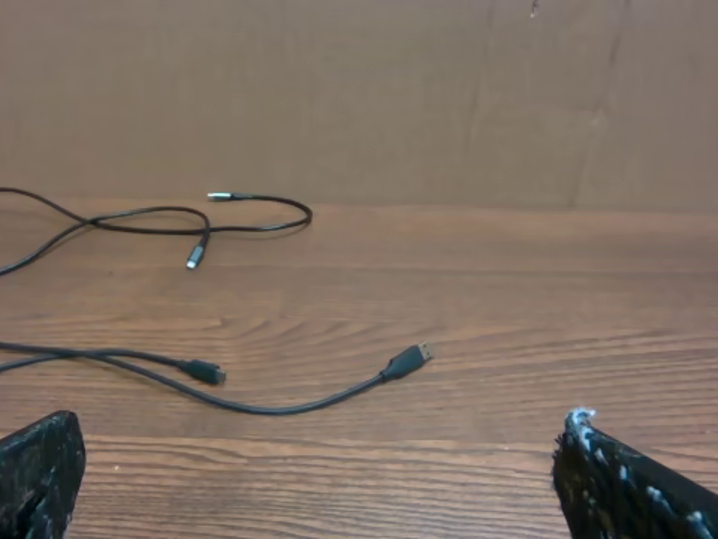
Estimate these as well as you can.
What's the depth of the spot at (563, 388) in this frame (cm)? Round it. Looks like 35 cm.
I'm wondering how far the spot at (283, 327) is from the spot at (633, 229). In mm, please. Best guess: 440 mm.
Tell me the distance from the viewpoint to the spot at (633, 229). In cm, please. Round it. Estimated at 59 cm.
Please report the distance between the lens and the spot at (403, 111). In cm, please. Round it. The camera is 57 cm from the spot at (403, 111).
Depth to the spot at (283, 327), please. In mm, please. I'd estimate 392 mm.
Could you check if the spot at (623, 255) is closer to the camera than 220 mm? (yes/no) No
